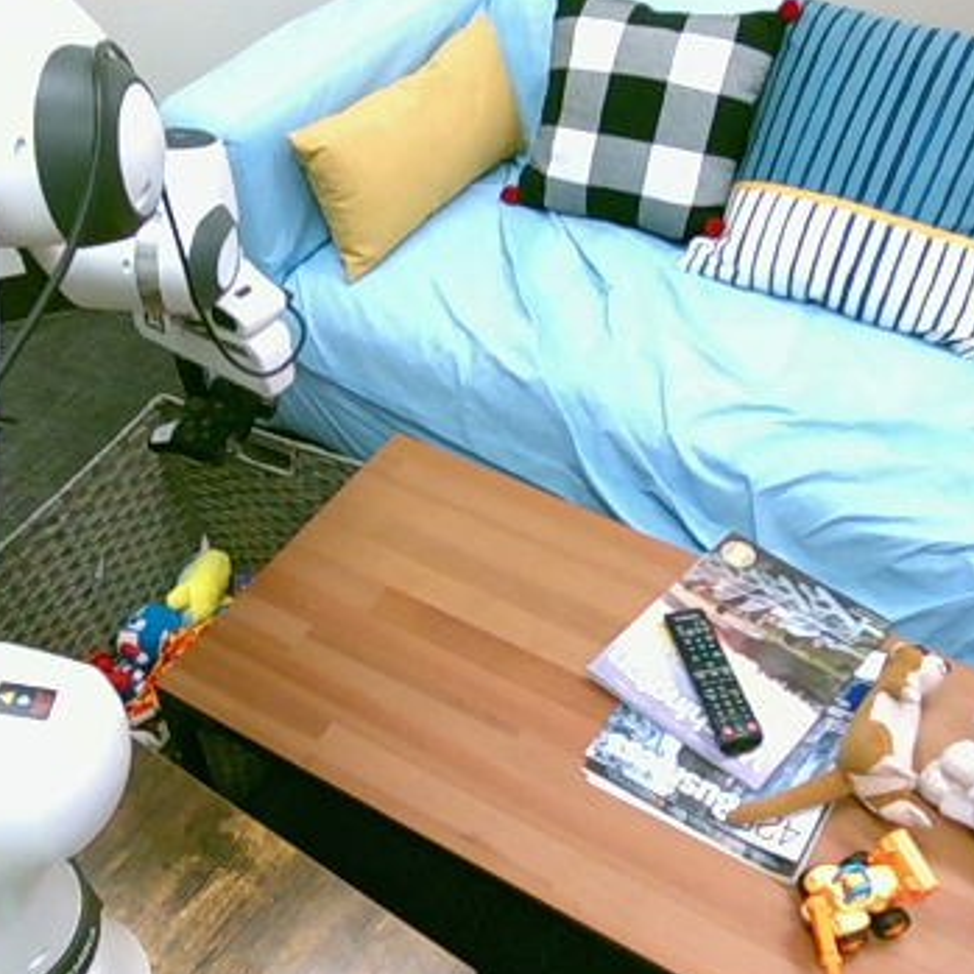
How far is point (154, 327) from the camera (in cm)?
122.5
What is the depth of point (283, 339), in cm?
115.9
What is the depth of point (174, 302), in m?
1.020
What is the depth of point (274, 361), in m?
1.158
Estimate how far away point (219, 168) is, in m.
1.047
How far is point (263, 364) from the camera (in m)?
1.148
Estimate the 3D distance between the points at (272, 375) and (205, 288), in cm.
16.7
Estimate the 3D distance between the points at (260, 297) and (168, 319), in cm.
12.9
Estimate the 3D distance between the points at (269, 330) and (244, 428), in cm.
16.5
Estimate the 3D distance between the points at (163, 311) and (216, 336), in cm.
14.2
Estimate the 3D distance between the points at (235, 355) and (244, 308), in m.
0.067
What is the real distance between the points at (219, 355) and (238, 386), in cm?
4.2
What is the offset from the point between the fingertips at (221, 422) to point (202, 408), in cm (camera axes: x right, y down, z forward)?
-2.2, -1.6, -0.1
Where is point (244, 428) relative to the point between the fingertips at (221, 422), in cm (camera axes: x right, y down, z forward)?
2.9, 0.8, -2.0
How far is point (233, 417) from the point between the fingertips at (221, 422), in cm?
4.6
